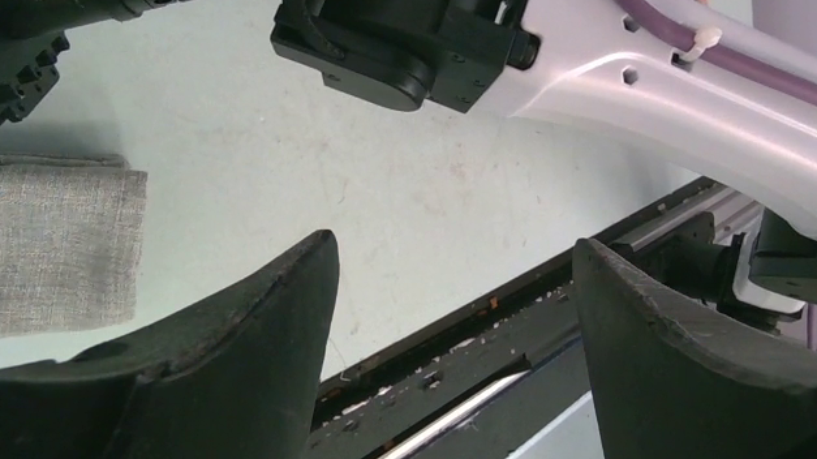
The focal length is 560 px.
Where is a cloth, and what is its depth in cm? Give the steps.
Pixel: (20, 223)
Edges: (24, 157), (24, 333)
Size in pixels = 333 - 157 = 176 px
True size: about 7.5 cm
Distance from the camera = focal length * true size / size in pixels = 560 * 7.5 / 176 = 23.9 cm
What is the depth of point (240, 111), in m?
0.32
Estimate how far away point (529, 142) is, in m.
0.47
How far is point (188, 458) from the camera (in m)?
0.07
